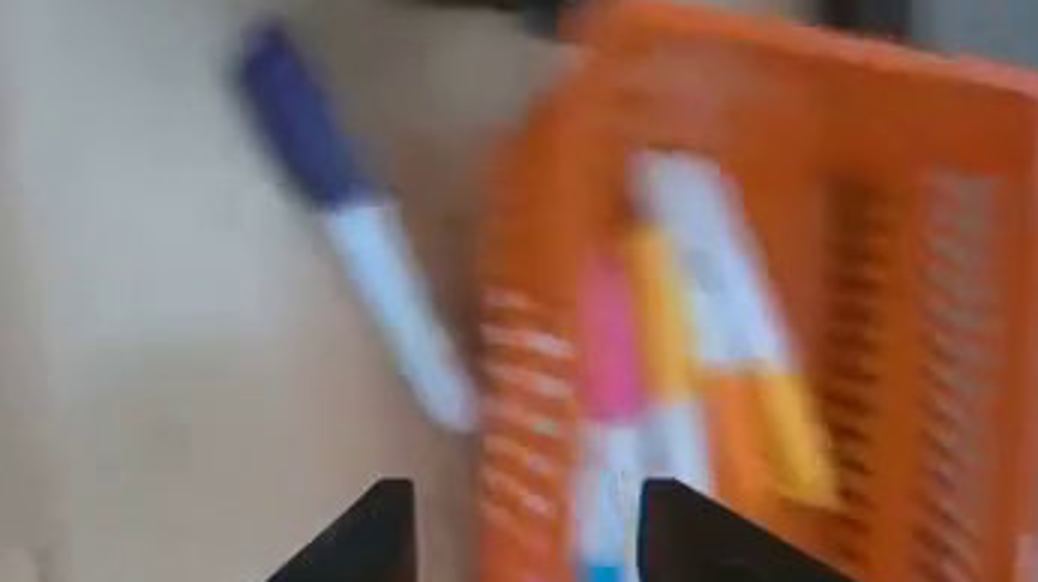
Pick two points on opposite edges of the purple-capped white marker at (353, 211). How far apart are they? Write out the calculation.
Actual size ≈ 8.7 cm
Endpoints: (248, 34), (476, 419)
Apparent size = sqrt((476 - 248)^2 + (419 - 34)^2) = 447 px
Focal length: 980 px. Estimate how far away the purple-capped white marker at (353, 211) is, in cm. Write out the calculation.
Distance from the camera = focal length * actual size / apparent size = 980 * 8.7 / 447 = 19.1 cm
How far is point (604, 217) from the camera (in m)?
0.21
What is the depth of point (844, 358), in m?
0.23
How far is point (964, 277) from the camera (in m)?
0.21
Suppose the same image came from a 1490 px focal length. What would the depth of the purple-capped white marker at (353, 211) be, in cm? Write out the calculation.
Distance from the camera = focal length * actual size / apparent size = 1490 * 8.7 / 447 = 29.0 cm
